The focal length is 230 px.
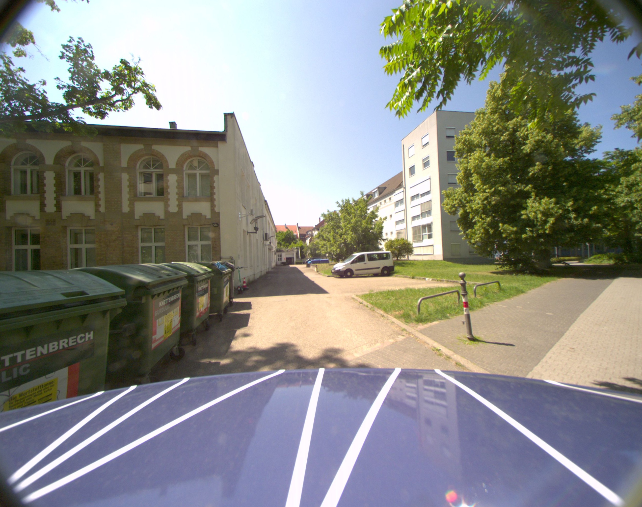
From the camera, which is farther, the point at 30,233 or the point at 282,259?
the point at 282,259

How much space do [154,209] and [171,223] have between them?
1047 mm

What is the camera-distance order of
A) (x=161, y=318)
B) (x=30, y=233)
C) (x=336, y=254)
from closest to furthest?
(x=161, y=318)
(x=30, y=233)
(x=336, y=254)

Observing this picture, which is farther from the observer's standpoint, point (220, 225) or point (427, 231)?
point (427, 231)

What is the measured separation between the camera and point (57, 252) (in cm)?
1006

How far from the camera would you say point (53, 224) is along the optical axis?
10087mm

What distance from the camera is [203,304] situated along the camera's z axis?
4.63 meters

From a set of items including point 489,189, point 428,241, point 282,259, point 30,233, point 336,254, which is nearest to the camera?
point 30,233

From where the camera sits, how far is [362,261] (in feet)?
56.2

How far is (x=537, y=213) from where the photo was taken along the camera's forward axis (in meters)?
11.8

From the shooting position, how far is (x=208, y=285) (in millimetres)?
4804

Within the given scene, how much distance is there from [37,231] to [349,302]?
1430 centimetres

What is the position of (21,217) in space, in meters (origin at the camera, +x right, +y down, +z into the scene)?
(-13.07, -1.65, 9.80)

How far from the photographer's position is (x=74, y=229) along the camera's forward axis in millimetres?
10215

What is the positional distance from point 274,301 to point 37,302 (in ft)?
22.5

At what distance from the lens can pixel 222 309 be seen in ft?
17.9

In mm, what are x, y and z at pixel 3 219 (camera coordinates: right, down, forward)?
(-13859, -1588, 9791)

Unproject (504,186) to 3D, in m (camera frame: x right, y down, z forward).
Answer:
(11.21, -4.25, 13.86)

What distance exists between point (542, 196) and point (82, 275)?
24.3m

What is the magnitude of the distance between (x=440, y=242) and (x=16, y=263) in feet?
115

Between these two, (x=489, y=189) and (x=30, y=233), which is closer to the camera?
(x=30, y=233)

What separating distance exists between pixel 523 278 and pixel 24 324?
55.4 ft

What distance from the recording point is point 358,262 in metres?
18.6
